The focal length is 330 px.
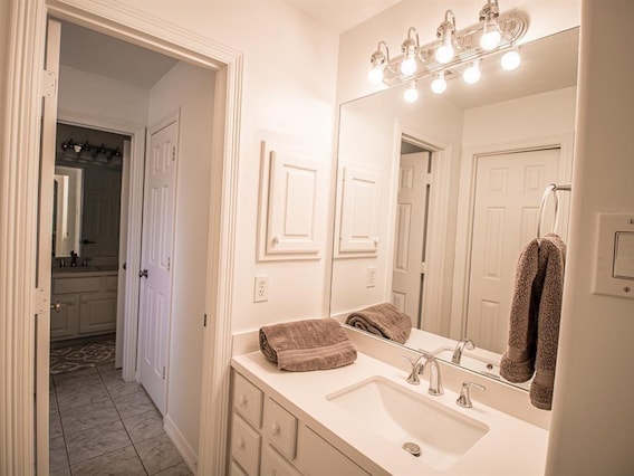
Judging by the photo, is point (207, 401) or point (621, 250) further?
point (207, 401)

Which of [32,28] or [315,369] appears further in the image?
[315,369]

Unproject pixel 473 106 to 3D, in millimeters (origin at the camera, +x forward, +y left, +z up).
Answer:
(1305, -611, 512)

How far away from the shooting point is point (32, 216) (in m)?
1.02

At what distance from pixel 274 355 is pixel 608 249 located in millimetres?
1140

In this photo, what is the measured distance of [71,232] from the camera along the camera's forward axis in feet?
12.0

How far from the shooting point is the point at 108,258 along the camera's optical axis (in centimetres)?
393

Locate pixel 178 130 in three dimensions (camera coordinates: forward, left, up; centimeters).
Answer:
(214, 90, 70)

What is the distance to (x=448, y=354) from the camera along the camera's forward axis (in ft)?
4.38

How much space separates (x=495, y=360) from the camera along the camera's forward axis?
4.01 ft

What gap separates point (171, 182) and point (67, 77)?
1132 mm

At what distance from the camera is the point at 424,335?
1.43 m

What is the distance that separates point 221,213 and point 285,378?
2.34ft

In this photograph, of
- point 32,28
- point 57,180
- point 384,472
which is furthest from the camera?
point 57,180

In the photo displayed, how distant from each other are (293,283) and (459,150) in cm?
96

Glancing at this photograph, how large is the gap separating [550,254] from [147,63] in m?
2.54

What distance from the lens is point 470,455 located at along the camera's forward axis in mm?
913

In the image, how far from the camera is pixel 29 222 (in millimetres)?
1016

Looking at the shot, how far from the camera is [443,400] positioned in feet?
3.88

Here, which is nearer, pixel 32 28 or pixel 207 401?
pixel 32 28

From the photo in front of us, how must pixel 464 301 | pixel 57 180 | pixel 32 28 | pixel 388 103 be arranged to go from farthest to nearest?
pixel 57 180
pixel 388 103
pixel 464 301
pixel 32 28

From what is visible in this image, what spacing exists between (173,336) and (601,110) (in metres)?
2.28

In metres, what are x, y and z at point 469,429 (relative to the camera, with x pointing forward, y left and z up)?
(1.09, -0.50, -0.63)
